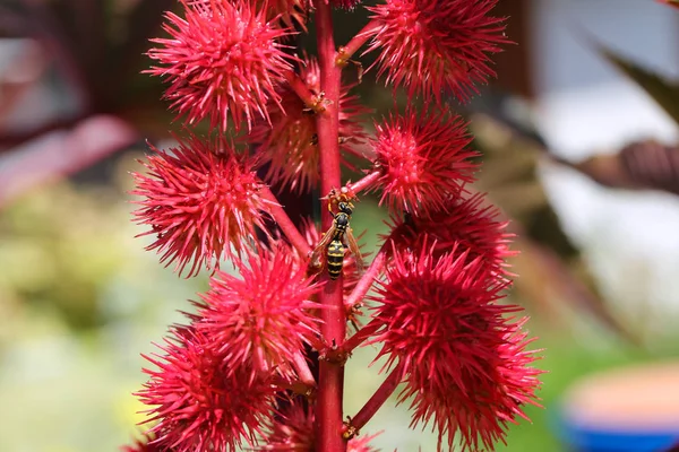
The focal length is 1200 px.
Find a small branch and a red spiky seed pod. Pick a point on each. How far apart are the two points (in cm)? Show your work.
Small branch: at (374, 403), depth ≈ 22.9 cm
Red spiky seed pod: at (199, 202), depth ≈ 23.7 cm
Offset across the image ≈ 5.1 cm
Depth offset = 23.7 - 22.9 = 0.8 cm
Straight-line distance = sqrt(offset across the image^2 + depth offset^2) = sqrt(5.1^2 + 0.8^2) = 5.2 cm
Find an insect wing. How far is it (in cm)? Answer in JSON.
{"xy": [354, 250], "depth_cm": 23.4}
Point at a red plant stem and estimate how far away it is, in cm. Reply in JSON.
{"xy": [285, 223], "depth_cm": 23.0}
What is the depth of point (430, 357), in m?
0.225
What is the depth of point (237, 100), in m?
0.230
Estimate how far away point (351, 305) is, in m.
0.234
